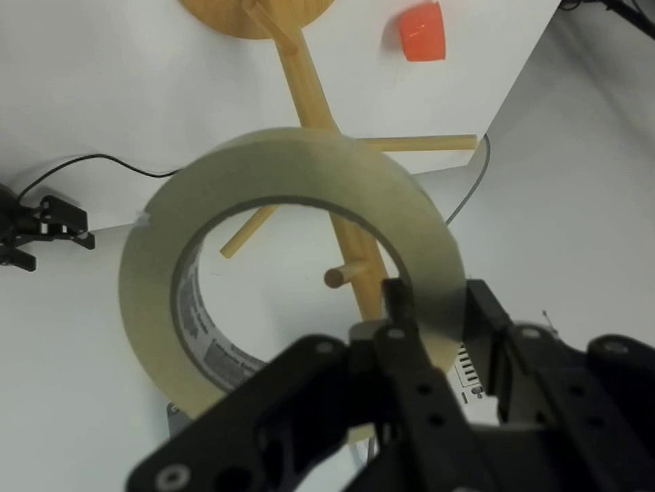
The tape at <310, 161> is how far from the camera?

I'd estimate 14.3cm.

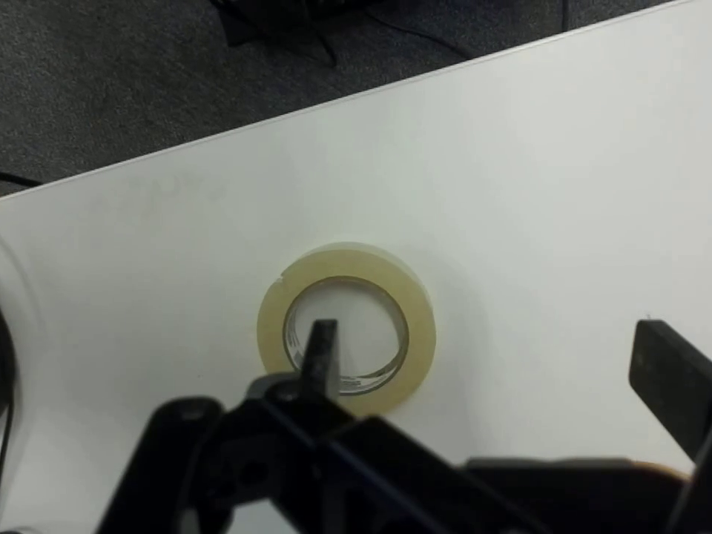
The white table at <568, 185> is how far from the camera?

I'd estimate 33.6cm.

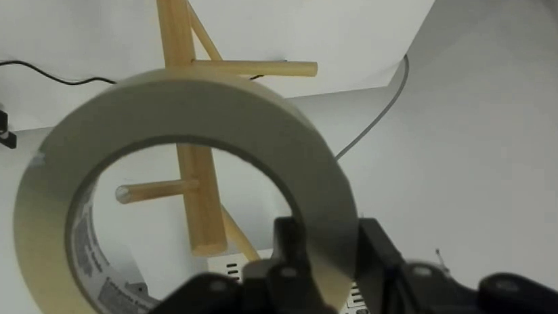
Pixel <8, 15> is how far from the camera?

I'd estimate 54.6cm.

